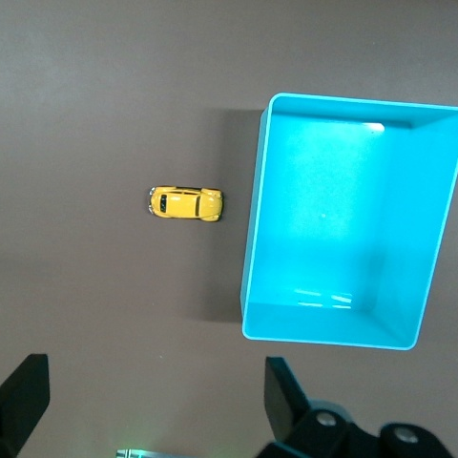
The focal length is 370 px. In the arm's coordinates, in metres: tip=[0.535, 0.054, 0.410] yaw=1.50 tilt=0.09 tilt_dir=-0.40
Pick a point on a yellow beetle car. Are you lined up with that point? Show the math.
Yellow beetle car: pixel (168, 200)
Spot straight below the gripper: (182, 218)
Error right in the image ≈ -0.020 m
Error up in the image ≈ 0.028 m
Image right, in the arm's axes = (cos(yaw), sin(yaw)) = (cos(1.50), sin(1.50)) = (0.071, 0.997)
Image up, in the arm's axes = (-sin(yaw), cos(yaw)) = (-0.997, 0.071)
Move = error right × image right + error up × image up = -0.020 × (0.071, 0.997) + 0.028 × (-0.997, 0.071) = (-0.029, -0.018) m
Goal = tip + move = (0.535, 0.054) + (-0.029, -0.018) = (0.506, 0.036) m
Distance to move = √((-0.029)² + (-0.018)²) = 0.034 m
Lined up (within 0.02 m)? 0.034 ≥ 0.02, so no
